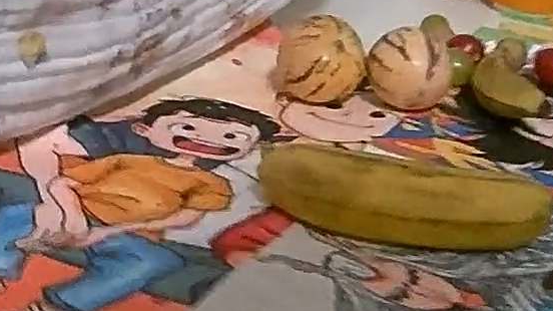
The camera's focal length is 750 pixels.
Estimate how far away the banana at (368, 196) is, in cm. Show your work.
Real size ≈ 12.3 cm
Edges: (259, 179), (547, 224)
Apparent size = √((547 − 259)² + (224 − 179)²) = 291 px
Depth = focal length × real size ÷ apparent size = 750 × 12.3 ÷ 291 = 31.7 cm
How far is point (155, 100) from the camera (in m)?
0.414
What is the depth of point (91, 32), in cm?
32.7
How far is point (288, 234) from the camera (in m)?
0.303
